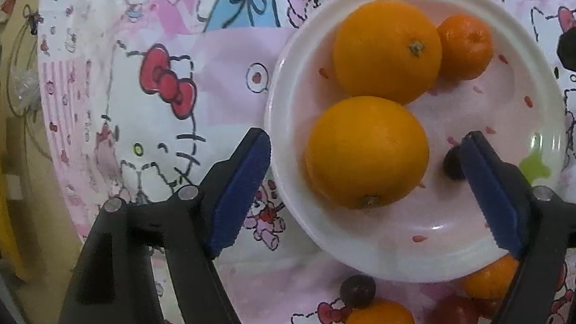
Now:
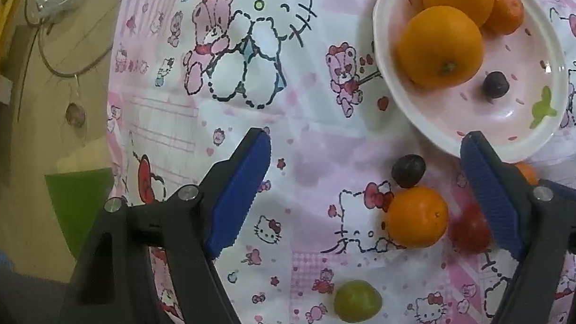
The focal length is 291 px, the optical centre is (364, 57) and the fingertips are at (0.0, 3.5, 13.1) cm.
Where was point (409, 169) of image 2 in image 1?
[358, 294]
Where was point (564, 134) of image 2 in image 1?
[564, 180]
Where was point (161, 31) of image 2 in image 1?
[85, 171]
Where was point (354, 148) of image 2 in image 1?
[292, 276]
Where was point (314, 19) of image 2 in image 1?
[203, 145]
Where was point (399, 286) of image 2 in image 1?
out of view
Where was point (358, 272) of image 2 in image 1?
out of view
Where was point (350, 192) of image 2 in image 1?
[302, 315]
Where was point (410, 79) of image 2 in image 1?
[335, 202]
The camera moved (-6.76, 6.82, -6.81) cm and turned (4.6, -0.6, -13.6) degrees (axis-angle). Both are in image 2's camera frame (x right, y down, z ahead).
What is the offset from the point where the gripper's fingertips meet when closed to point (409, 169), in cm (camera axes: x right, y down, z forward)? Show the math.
Match in image 1: (358, 294)
Lens distortion: too large to triangulate
Depth by eye ~ 18.4 cm
Right of the camera ~ 3.0 cm
Down from the camera ~ 7.6 cm
From the fingertips = (right, down, depth) - fingertips = (3.0, 7.6, 18.4) - (0.0, 3.5, 13.1) = (3.0, 4.1, 5.3) cm
Would the fingertips close on that exact spot? no
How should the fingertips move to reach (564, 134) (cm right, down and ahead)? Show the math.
Match in image 1: (564, 180)
Lens distortion: too large to triangulate
Depth by eye ~ 23.2 cm
Right of the camera ~ 19.9 cm
Down from the camera ~ 7.7 cm
From the fingertips = (right, down, depth) - fingertips = (19.9, 7.7, 23.2) - (0.0, 3.5, 13.1) = (19.9, 4.2, 10.1) cm
Would the fingertips close on that exact spot? no
